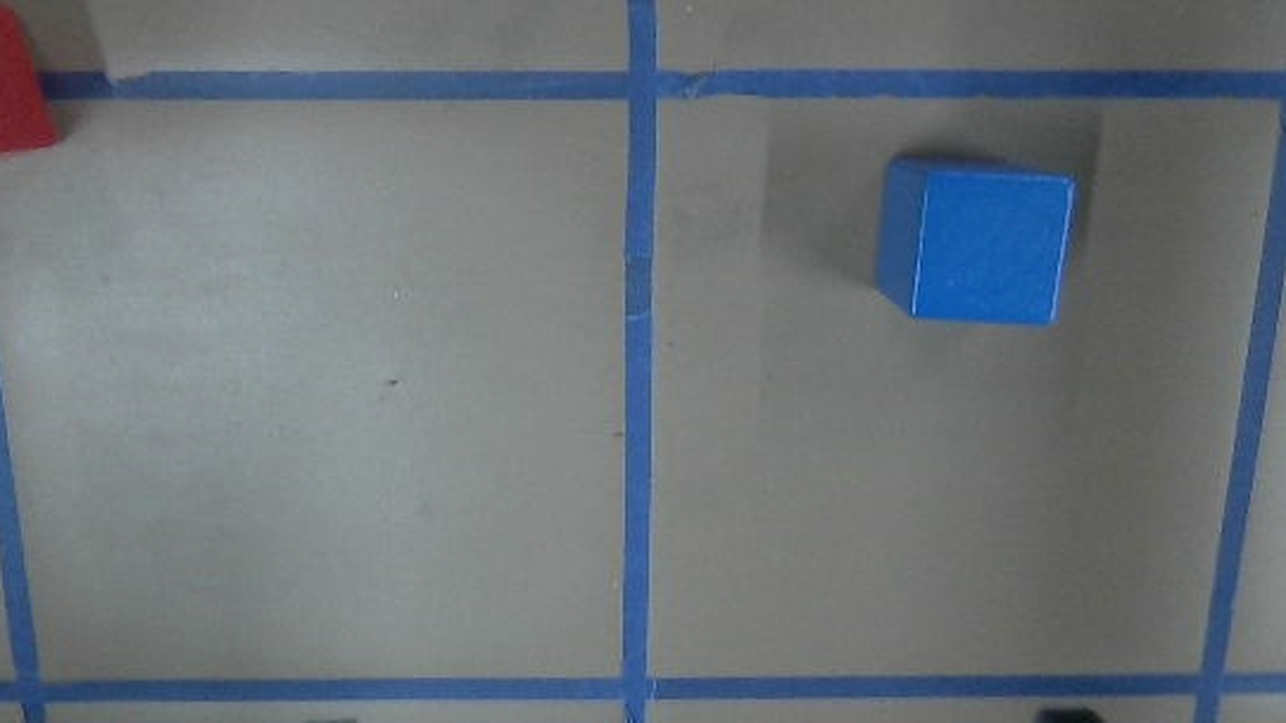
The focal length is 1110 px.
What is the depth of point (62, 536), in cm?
43.5
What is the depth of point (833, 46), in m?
0.40
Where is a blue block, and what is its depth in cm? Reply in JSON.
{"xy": [975, 229], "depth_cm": 36.2}
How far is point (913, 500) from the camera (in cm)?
43.7
